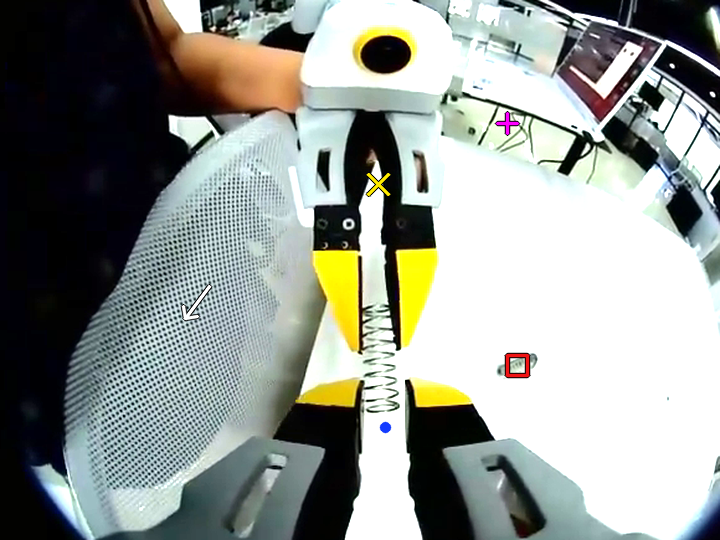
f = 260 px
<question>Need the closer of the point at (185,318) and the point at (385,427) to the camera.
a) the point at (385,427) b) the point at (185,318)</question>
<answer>b) the point at (185,318)</answer>
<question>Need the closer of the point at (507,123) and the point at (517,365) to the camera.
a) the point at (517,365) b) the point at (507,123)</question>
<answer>a) the point at (517,365)</answer>
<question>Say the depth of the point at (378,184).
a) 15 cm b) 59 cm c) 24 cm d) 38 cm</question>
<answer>d) 38 cm</answer>
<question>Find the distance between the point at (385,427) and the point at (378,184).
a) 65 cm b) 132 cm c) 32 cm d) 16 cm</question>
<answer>c) 32 cm</answer>
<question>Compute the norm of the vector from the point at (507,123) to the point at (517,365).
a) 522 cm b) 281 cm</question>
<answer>b) 281 cm</answer>
